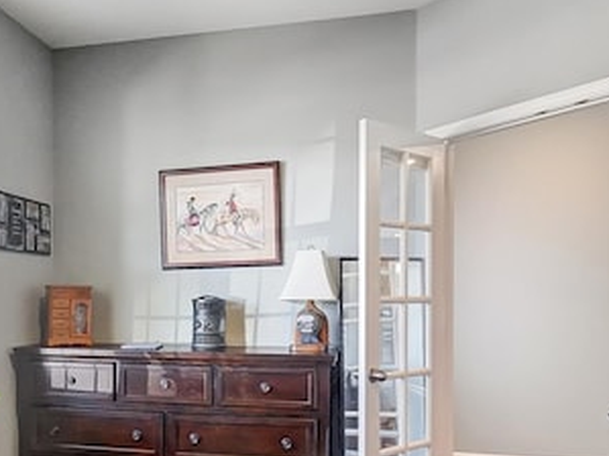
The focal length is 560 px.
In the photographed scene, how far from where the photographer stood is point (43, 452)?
258 centimetres

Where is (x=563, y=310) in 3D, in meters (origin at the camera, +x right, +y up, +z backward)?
(1.77, -0.62, -4.34)

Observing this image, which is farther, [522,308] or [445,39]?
[522,308]

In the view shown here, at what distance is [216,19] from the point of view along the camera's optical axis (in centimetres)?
319

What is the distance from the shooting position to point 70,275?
3.19 m

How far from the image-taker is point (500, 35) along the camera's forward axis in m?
2.95

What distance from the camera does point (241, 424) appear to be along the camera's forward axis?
8.31ft

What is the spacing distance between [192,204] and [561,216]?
2697 millimetres

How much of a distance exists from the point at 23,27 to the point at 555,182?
365 cm

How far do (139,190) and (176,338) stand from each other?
901 mm

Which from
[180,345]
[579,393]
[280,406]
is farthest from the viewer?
[579,393]

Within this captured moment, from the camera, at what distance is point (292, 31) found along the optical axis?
3.32 metres

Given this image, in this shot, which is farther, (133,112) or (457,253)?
(457,253)

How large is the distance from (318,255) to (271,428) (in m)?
0.88

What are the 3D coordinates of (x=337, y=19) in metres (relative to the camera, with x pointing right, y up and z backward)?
(0.13, 1.10, -3.32)

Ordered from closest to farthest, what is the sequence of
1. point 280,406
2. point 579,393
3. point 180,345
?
point 280,406
point 180,345
point 579,393

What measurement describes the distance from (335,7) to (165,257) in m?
1.59

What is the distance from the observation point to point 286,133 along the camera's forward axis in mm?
3261

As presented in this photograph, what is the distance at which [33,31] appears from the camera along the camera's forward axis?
10.2 feet

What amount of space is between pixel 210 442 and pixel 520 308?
274 centimetres

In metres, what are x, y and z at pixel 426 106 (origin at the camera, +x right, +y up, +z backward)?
(0.59, 0.60, -3.20)

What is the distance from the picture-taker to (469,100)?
3024 millimetres

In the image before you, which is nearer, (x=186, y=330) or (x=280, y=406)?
(x=280, y=406)
